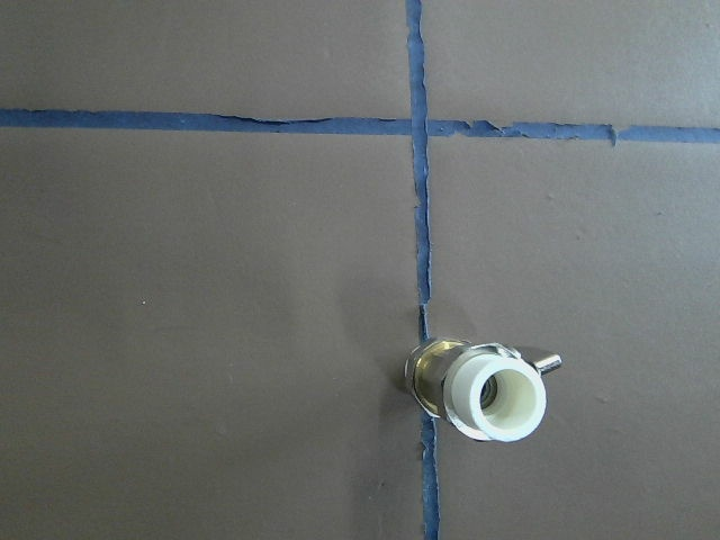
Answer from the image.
If you measured straight from point (15, 119) to point (313, 299) with a ruler, what would you get?
Answer:
0.186 m
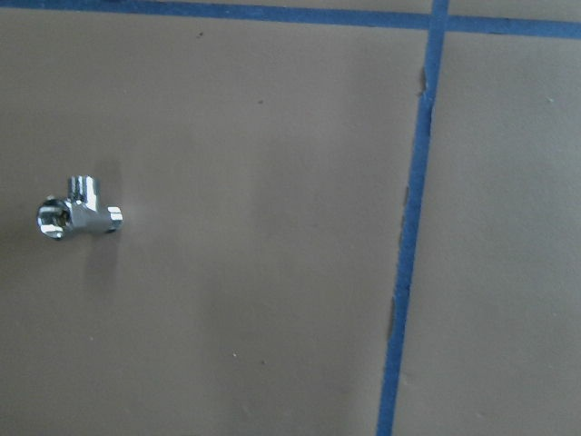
If you measured straight from point (288, 394) to point (173, 328) with a ruler, what would you get?
Answer:
0.093 m
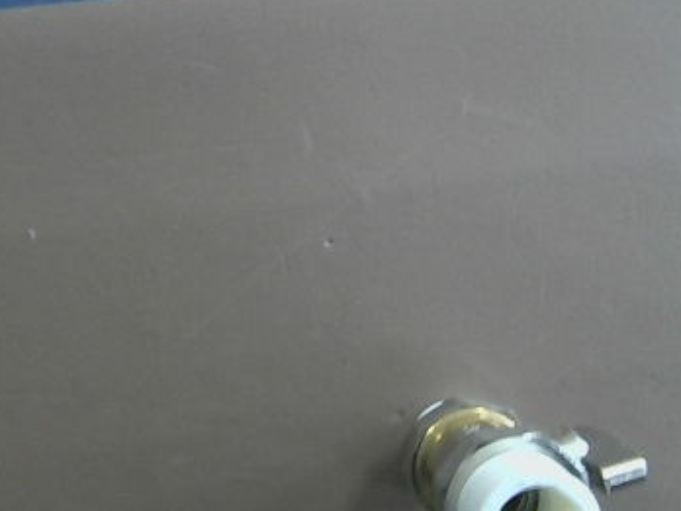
If you measured straight from point (30, 472) to point (572, 371) with a ruler, what would you get?
Answer:
0.191 m
